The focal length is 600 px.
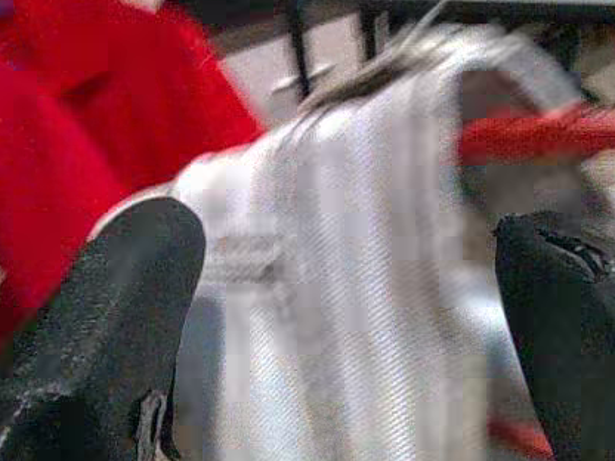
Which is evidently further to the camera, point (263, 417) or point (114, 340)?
point (263, 417)

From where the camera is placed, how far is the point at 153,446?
77 millimetres

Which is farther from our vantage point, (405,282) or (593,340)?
(405,282)

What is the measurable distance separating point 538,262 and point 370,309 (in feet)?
0.11

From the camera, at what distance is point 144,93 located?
19.17 inches

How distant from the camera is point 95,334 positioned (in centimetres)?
6.4

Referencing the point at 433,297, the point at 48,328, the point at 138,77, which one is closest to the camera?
the point at 48,328

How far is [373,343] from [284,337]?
17 millimetres

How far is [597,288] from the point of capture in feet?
0.24

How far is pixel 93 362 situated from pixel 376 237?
5.8 cm

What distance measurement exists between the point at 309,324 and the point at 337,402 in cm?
1.5

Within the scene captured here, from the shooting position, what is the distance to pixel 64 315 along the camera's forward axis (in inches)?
2.60

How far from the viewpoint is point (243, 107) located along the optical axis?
492mm

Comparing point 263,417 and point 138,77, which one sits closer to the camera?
point 263,417

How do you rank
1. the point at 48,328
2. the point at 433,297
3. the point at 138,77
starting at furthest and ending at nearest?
the point at 138,77 → the point at 433,297 → the point at 48,328

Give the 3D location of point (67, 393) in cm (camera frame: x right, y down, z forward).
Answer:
(-2.3, 1.6, 5.9)

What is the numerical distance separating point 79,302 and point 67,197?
1.313 ft

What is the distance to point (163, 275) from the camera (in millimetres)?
80

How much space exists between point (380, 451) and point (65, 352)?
0.209 ft

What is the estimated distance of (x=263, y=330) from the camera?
4.53 inches

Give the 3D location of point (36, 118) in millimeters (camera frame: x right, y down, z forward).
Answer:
(-195, -80, 422)

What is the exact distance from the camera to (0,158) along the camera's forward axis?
42.5 centimetres

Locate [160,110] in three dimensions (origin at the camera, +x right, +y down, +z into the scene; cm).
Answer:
(-12.3, -10.0, 49.1)
